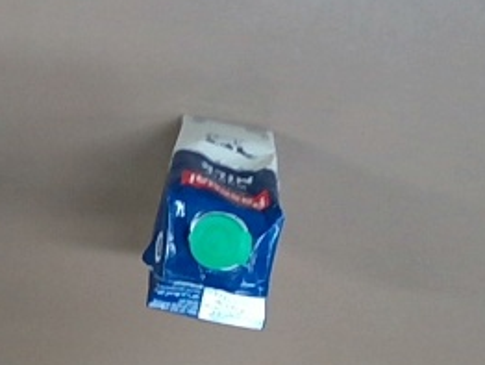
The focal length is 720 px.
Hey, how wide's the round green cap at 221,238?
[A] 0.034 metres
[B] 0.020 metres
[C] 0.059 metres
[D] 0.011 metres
[A] 0.034 metres
